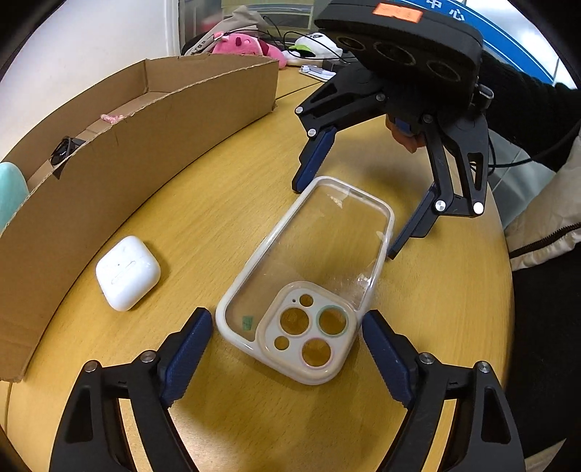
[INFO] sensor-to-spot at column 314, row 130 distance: 6.2 inches
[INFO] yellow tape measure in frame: no
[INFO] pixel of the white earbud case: column 127, row 272
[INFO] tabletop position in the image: column 225, row 203
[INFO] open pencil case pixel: can't see any open pencil case
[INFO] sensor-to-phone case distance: 5.7 inches
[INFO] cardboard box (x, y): column 120, row 174
